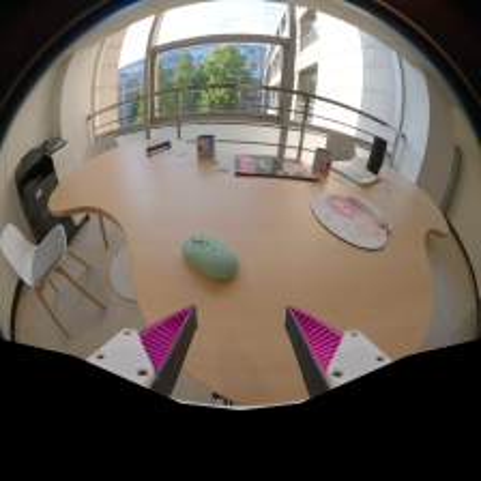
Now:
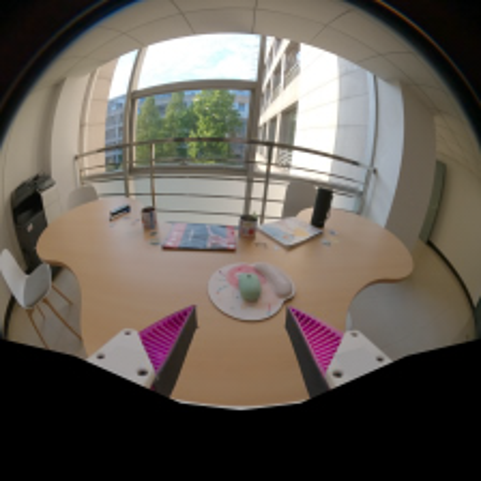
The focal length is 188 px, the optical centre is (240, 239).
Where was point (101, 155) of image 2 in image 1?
[118, 110]
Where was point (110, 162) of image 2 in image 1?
[128, 114]
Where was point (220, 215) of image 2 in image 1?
hidden
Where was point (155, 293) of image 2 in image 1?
[252, 220]
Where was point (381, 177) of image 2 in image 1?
[409, 142]
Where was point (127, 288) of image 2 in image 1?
[207, 218]
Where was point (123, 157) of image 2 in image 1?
[142, 109]
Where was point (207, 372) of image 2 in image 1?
[357, 312]
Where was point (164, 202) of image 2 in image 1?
hidden
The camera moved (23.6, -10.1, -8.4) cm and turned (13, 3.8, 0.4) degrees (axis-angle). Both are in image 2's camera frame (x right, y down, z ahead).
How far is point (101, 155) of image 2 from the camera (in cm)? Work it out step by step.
In image 1: (118, 110)
Lens distortion: too large to triangulate
Depth ≈ 181.3 cm
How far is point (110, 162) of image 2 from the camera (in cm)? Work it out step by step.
In image 1: (128, 114)
Lens distortion: too large to triangulate
Depth ≈ 188.0 cm
